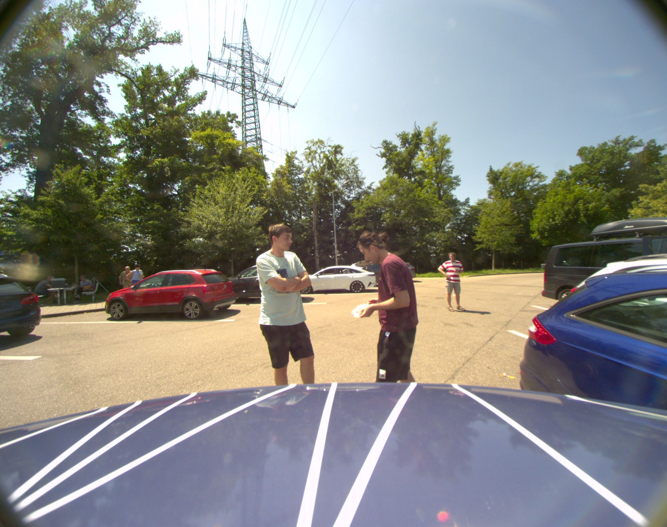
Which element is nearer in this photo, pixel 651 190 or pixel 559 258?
pixel 559 258

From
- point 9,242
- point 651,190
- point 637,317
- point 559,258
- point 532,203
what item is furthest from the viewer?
point 532,203

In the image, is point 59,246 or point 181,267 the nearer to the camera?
point 59,246

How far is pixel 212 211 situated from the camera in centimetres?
1714

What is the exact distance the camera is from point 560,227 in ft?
80.9

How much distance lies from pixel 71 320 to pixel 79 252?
643cm

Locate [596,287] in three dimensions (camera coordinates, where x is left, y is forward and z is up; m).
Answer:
(-4.04, 3.61, -0.33)

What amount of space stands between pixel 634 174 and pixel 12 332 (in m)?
76.8

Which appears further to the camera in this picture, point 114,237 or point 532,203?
point 532,203

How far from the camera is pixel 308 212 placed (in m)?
29.4

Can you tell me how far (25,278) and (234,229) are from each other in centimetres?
1766

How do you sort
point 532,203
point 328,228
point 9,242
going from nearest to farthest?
point 9,242 → point 328,228 → point 532,203

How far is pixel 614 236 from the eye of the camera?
5820 millimetres

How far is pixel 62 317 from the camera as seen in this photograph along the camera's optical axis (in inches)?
315

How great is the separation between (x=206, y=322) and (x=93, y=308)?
6370mm

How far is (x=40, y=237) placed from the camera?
10.8 m

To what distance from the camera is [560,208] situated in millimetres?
24586

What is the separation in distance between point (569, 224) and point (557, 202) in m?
2.76

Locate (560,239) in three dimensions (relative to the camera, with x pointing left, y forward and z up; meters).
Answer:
(-24.96, 25.92, 2.97)

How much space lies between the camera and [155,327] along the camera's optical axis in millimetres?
6698

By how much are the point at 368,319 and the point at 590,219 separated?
3377cm

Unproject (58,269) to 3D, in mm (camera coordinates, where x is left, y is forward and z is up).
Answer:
(18898, 16033, -224)

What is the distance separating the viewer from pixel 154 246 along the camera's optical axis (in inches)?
772
